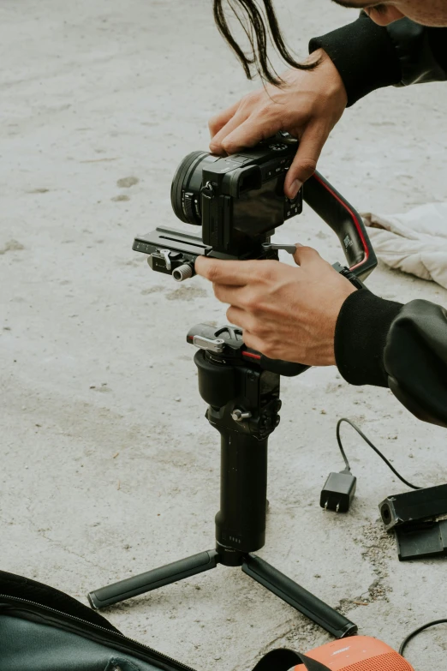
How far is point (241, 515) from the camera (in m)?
1.425
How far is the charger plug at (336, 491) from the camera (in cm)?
158.1
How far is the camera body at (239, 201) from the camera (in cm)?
132.1
